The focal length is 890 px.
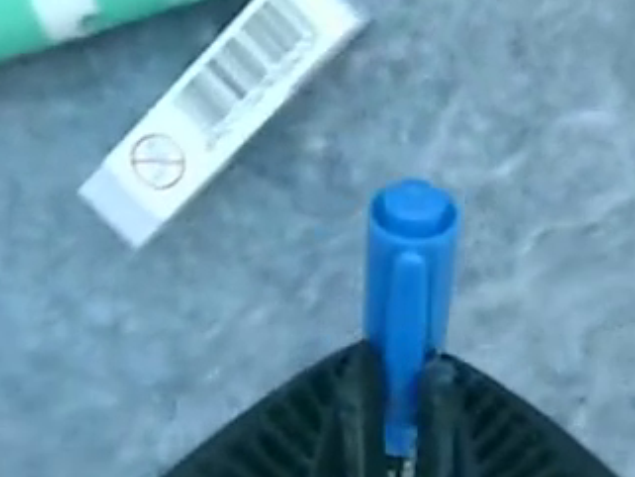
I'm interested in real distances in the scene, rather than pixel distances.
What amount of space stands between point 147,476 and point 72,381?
2.7 cm

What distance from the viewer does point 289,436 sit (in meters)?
0.11

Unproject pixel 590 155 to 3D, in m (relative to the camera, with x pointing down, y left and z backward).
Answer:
(-0.016, -0.051, -0.161)

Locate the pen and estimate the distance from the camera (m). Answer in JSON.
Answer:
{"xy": [410, 254], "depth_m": 0.109}

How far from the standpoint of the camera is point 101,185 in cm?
17.0

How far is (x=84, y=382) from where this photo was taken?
0.20 metres

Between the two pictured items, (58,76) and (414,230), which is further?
(58,76)

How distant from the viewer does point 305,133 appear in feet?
0.57

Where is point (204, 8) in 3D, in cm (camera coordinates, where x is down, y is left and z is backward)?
(-4.3, 2.1, -16.9)

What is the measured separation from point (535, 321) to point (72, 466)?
0.354 ft

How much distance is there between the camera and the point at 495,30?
15.9 centimetres

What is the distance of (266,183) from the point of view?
0.585 feet

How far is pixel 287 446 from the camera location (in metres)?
0.11

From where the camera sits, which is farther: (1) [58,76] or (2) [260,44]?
(1) [58,76]

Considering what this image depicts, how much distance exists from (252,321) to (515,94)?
72mm

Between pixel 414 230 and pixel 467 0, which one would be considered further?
pixel 467 0

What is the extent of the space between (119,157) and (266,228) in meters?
0.03

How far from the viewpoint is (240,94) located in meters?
0.16
